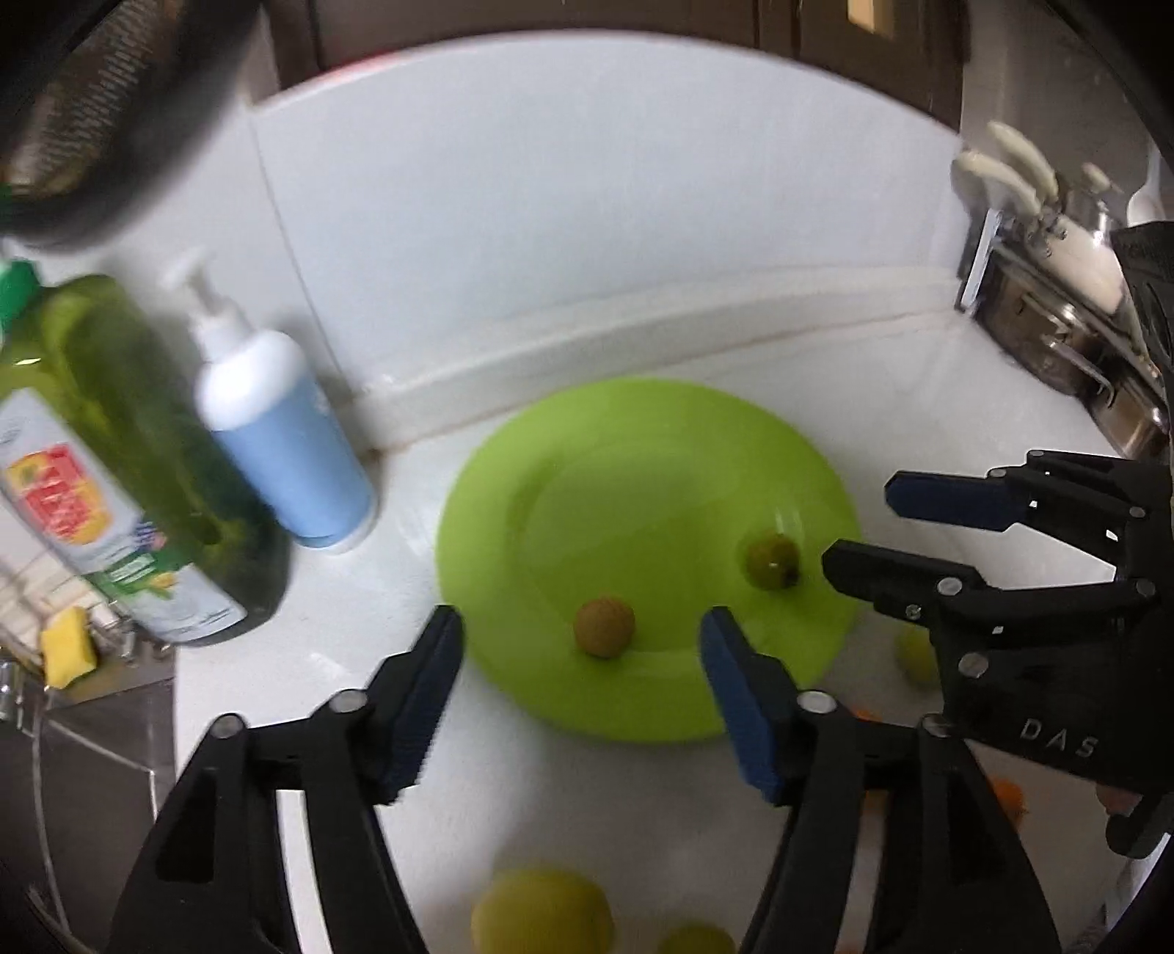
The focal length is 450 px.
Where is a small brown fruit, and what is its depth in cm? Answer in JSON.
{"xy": [604, 626], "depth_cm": 17.9}
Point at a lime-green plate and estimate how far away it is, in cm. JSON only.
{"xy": [646, 456], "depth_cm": 26.7}
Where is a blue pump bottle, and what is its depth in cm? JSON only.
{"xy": [287, 441], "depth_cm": 17.6}
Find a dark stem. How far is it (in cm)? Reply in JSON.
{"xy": [790, 572], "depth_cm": 18.8}
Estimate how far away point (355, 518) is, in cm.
23.3
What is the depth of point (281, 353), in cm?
16.3
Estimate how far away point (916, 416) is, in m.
0.288
